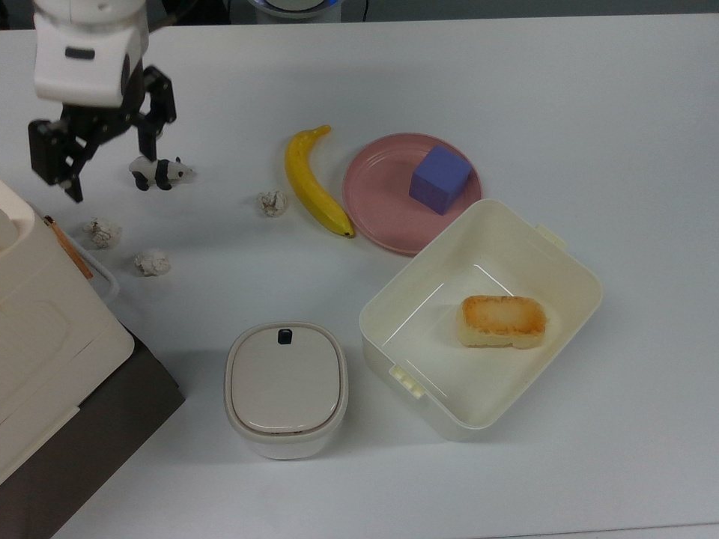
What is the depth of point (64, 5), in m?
0.497
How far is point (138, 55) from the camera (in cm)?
55.2
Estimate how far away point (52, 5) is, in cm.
50.0
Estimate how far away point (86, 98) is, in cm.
51.0
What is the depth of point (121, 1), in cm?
50.8
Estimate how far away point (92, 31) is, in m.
0.513
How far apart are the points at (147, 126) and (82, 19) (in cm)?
17.3
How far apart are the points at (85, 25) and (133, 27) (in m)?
0.039
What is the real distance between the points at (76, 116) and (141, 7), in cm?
12.5
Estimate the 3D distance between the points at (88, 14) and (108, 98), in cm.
6.2
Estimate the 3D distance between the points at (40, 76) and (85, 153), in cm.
13.3
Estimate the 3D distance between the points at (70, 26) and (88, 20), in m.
0.015
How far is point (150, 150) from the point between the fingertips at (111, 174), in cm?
4.7
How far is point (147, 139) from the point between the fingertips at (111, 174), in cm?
5.4
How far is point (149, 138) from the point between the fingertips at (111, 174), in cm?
5.7
